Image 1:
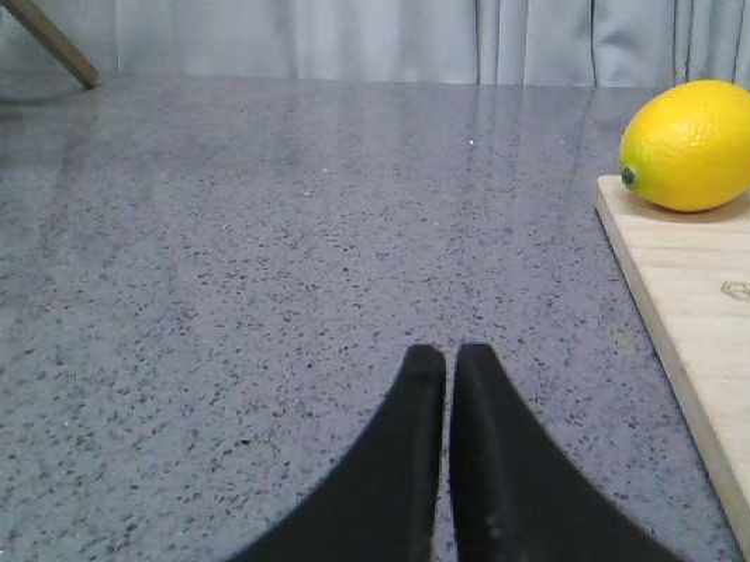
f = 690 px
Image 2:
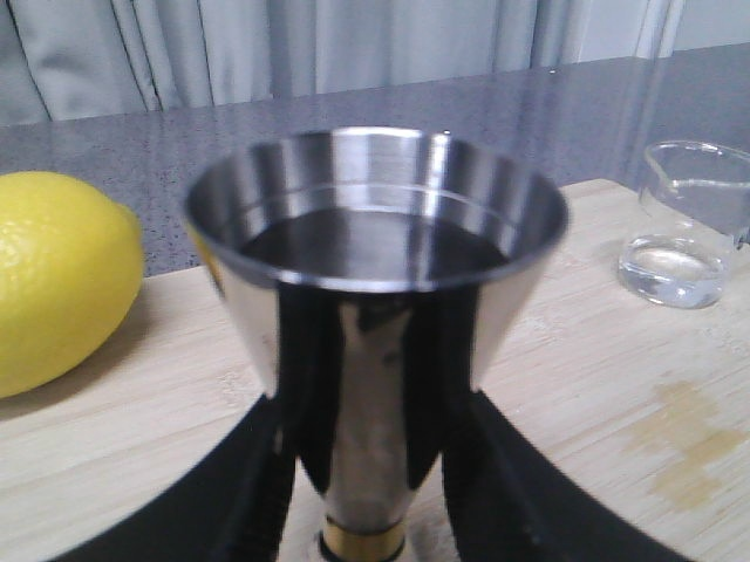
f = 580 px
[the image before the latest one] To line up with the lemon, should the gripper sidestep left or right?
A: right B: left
A
